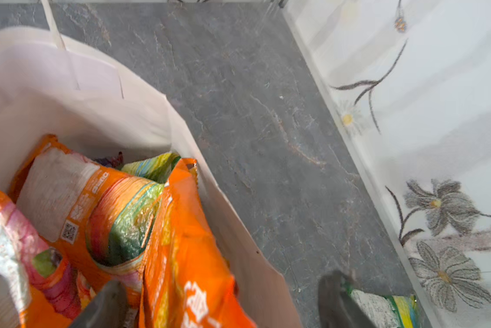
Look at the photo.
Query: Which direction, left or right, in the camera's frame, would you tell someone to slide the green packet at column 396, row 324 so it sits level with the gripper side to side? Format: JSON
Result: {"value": "left"}
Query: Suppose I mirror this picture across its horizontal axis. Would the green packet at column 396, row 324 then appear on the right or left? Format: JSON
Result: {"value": "right"}
